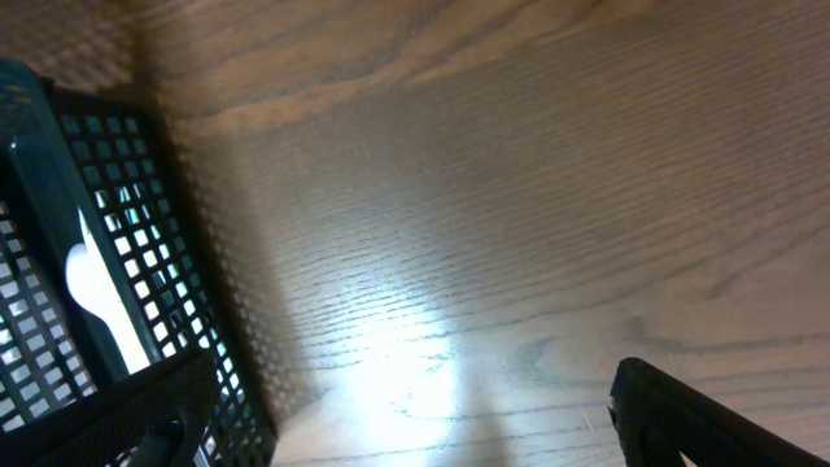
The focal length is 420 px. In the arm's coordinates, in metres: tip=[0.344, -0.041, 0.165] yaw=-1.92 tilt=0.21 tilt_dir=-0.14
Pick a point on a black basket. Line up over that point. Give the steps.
Black basket: pixel (84, 160)
Going straight down, the gripper lands at: (425, 225)
Offset right in the image ≈ -0.157 m
Offset up in the image ≈ 0.044 m
Image right, in the arm's axes = (cos(yaw), sin(yaw)) = (cos(-1.92), sin(-1.92)) = (-0.342, -0.940)
Image up, in the arm's axes = (-sin(yaw), cos(yaw)) = (0.940, -0.342)
Move = offset right × image right + offset up × image up = -0.157 × (-0.342, -0.940) + 0.044 × (0.940, -0.342) = (0.095, 0.133) m
Target = tip + move = (0.344, -0.041) + (0.095, 0.133) = (0.439, 0.092) m
Distance to move = √(0.095² + 0.133²) = 0.163 m
Already lined up (within 0.02 m)? 0.163 ≥ 0.02, so no
